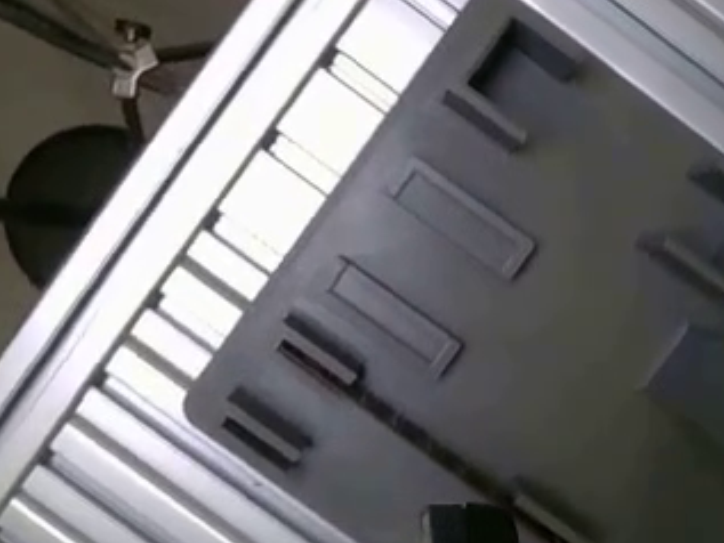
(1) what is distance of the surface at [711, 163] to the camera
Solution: 0.321 m
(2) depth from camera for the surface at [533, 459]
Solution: 0.352 m
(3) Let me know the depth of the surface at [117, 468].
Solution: 0.370 m
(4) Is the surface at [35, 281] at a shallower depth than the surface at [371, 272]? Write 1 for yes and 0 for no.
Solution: 0
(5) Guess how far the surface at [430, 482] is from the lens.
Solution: 0.354 m
